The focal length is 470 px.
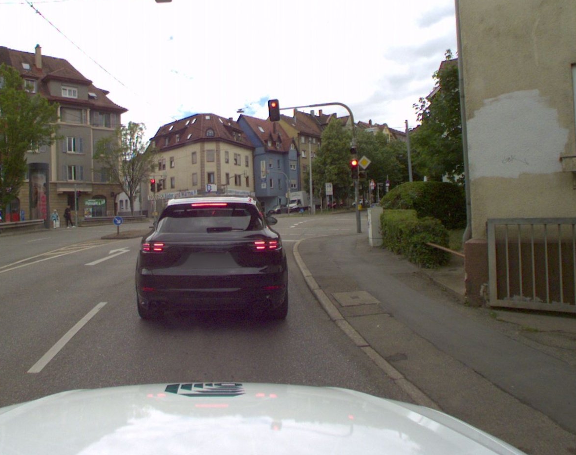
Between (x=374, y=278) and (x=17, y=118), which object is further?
(x=17, y=118)

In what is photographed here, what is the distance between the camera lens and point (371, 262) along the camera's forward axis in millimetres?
10529

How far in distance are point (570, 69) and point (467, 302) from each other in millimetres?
3093

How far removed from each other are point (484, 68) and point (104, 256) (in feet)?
34.0

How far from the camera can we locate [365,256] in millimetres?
11689

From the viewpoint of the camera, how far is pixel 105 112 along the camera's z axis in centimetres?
5383

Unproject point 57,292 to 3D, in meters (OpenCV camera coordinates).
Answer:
(-4.07, 1.14, 7.75)

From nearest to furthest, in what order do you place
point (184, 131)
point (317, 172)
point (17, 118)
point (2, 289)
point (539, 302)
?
point (539, 302) → point (2, 289) → point (17, 118) → point (317, 172) → point (184, 131)

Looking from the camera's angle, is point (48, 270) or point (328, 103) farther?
point (328, 103)

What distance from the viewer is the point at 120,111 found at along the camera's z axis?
180 feet

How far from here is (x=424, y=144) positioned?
18.1 metres

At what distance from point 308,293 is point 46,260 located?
26.0 feet

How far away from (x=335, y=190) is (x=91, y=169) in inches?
1298

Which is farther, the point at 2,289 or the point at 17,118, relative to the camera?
the point at 17,118

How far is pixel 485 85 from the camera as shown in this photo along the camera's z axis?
6803mm

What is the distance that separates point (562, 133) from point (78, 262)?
1025 centimetres

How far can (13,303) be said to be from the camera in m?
6.74

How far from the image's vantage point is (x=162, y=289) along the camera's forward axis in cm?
558

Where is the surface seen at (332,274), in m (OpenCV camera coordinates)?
(0.71, 0.85, 9.18)

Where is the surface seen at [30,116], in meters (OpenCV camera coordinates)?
(-15.39, -6.50, 25.47)

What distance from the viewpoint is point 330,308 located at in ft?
22.5

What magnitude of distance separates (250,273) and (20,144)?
25.2 meters

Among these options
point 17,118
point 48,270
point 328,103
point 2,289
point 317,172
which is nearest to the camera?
point 2,289
